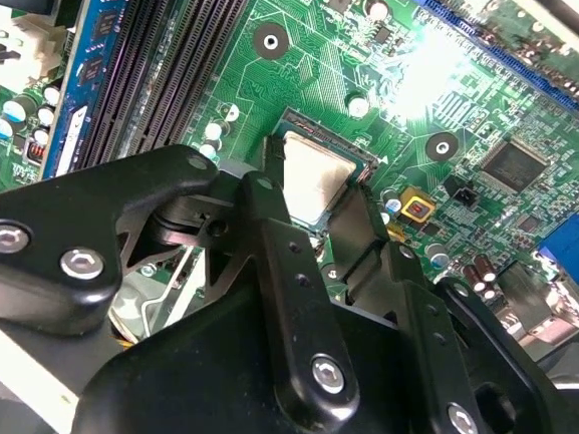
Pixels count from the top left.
the cpu at (315, 175) camera depth	15.5cm
camera-to-spot at pixel (312, 91) distance	14.3cm
estimated depth of the spot at pixel (21, 147)	15.4cm
the spot at pixel (534, 279) depth value	17.5cm
the spot at pixel (513, 182) depth from viewpoint	16.0cm
further back: the spot at pixel (152, 242) or the spot at pixel (115, 95)	the spot at pixel (115, 95)
the spot at pixel (58, 27) depth (from camera)	12.2cm
